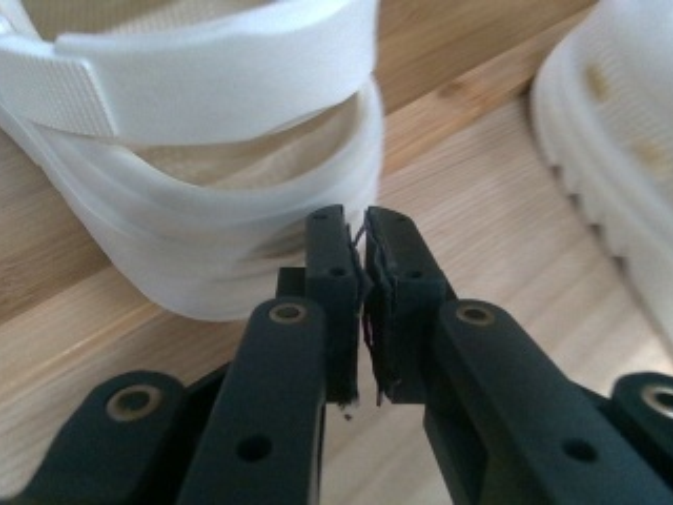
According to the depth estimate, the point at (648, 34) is 6 in from the camera.
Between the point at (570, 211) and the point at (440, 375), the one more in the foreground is the point at (440, 375).
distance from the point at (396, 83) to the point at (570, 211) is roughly 4 in
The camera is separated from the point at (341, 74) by 4 in.
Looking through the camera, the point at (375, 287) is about 4 in away.
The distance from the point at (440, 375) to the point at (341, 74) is 3 in.
